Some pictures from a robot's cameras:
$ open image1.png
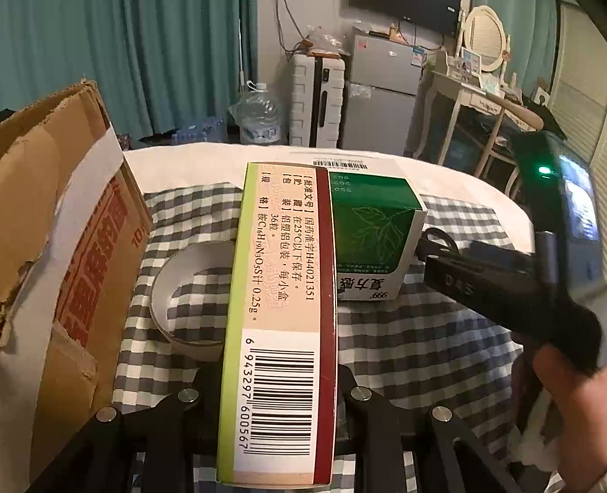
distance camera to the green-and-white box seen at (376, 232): 149 mm
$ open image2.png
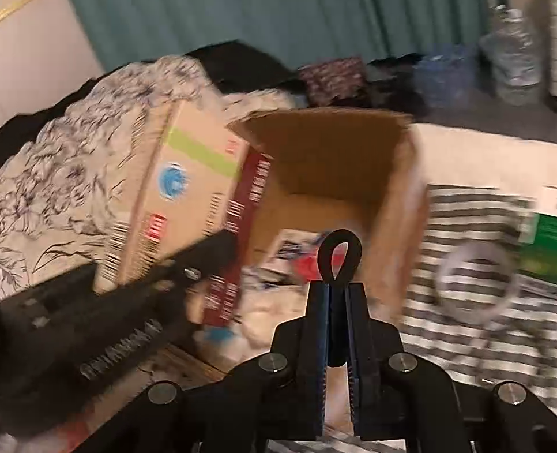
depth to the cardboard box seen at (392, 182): 248 mm
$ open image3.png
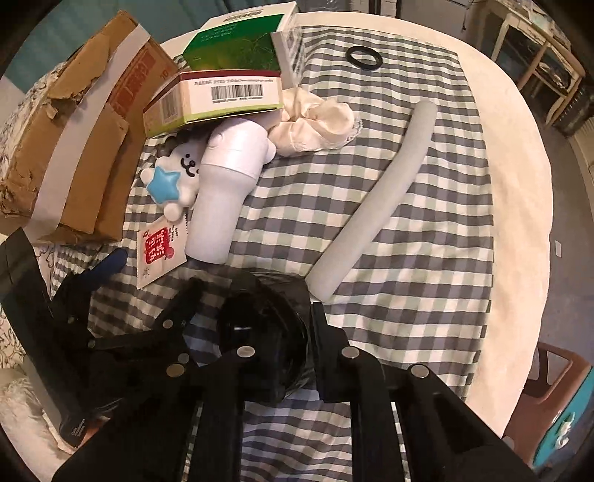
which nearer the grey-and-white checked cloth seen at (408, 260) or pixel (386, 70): the grey-and-white checked cloth seen at (408, 260)
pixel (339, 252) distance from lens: 143 mm
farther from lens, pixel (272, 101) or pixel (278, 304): pixel (272, 101)
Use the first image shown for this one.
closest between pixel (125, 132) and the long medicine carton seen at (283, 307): the long medicine carton seen at (283, 307)
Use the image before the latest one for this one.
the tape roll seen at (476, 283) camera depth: 311 mm
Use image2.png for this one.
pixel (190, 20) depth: 1140 mm
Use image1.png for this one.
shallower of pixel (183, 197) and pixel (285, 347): pixel (285, 347)
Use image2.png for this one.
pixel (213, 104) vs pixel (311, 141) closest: pixel (311, 141)
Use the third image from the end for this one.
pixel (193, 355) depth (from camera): 144 mm
